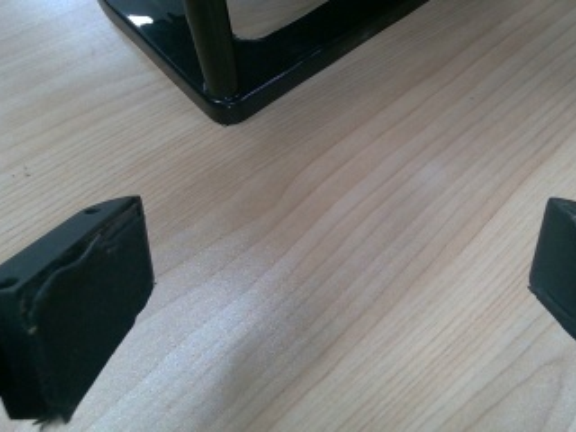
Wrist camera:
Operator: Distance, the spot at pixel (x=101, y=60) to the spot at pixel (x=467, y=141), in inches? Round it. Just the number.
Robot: 8
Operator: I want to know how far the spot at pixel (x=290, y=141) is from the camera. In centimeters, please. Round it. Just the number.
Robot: 19
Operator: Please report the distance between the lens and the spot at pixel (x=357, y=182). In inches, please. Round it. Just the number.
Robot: 7
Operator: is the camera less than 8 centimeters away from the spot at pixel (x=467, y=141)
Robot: Nope.
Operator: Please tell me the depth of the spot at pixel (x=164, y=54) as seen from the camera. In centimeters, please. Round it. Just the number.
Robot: 20
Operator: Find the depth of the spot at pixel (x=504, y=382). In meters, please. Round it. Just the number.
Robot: 0.14
